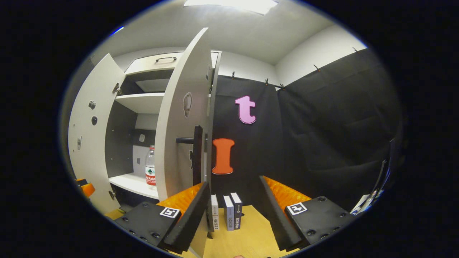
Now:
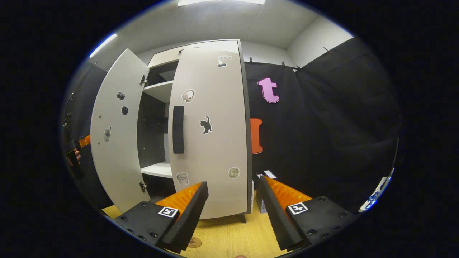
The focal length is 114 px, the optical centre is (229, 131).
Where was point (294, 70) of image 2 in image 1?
[277, 88]
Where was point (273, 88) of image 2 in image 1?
[251, 107]
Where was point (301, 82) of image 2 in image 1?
[282, 102]
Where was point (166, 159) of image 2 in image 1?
[134, 171]
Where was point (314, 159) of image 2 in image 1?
[287, 182]
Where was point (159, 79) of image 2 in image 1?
[134, 88]
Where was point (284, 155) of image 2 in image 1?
[254, 177]
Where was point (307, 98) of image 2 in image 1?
[286, 120]
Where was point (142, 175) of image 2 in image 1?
[110, 184]
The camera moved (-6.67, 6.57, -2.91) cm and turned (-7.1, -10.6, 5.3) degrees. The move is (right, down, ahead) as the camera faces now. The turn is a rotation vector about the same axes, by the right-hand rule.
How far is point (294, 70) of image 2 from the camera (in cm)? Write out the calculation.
Match in image 1: (277, 88)
Lens distortion: too large to triangulate
Estimated depth ~ 98.3 cm
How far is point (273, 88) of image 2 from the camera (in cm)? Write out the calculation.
Match in image 1: (251, 107)
Lens distortion: too large to triangulate
Estimated depth ~ 93.8 cm
